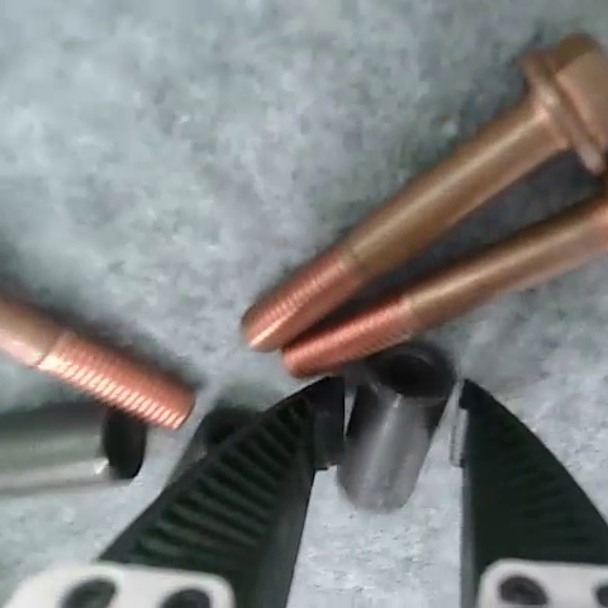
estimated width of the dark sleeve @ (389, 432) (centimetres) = 1.7
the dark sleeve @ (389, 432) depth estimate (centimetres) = 11.0
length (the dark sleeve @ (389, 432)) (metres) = 0.037
